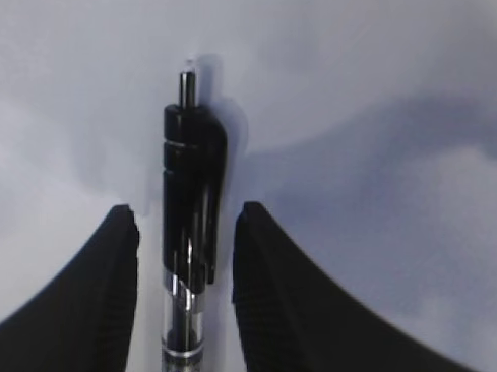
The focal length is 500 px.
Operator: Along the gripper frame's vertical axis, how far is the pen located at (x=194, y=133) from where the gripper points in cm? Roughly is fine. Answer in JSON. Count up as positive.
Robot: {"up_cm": 2}
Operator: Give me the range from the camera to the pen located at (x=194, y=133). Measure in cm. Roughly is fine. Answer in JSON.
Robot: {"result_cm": 12}
